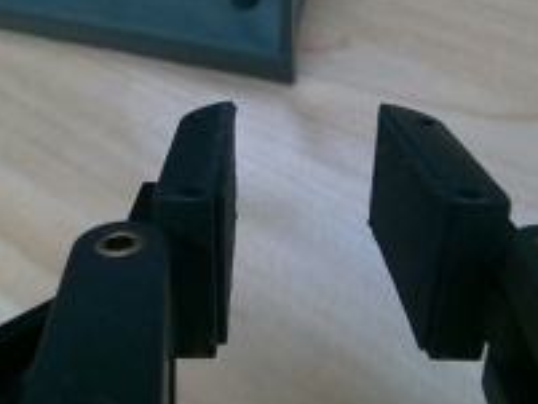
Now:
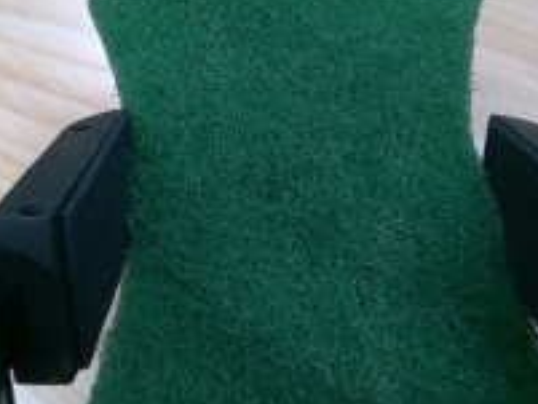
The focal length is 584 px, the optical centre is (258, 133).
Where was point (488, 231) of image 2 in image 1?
moved
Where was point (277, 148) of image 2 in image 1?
out of view
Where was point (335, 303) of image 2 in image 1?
out of view
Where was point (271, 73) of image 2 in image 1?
out of view
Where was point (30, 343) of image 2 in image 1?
on the gripper
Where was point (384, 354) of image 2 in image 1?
out of view
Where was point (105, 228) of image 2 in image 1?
on the gripper
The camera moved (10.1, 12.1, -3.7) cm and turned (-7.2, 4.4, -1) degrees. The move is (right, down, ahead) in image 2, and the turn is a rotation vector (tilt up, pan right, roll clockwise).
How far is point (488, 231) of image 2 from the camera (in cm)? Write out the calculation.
Same point in image 1: it moved, so can't triangulate
Estimated depth ≈ 9.0 cm
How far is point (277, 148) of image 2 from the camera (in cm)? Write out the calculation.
Same point in image 1: out of view, so can't triangulate
Estimated depth ≈ 9.2 cm
